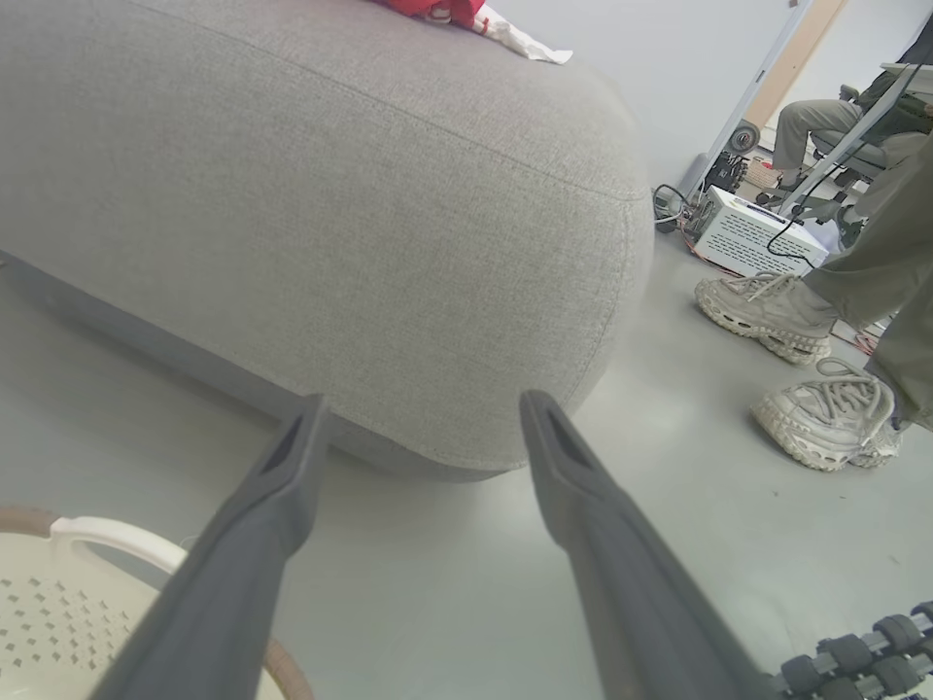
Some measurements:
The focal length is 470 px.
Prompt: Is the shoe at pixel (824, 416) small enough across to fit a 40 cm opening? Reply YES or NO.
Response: YES

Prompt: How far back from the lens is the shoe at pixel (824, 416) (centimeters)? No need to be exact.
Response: ~69 cm

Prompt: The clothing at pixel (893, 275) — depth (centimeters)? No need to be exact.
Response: ~76 cm

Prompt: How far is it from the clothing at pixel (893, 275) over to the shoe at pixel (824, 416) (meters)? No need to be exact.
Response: ~0.31 m

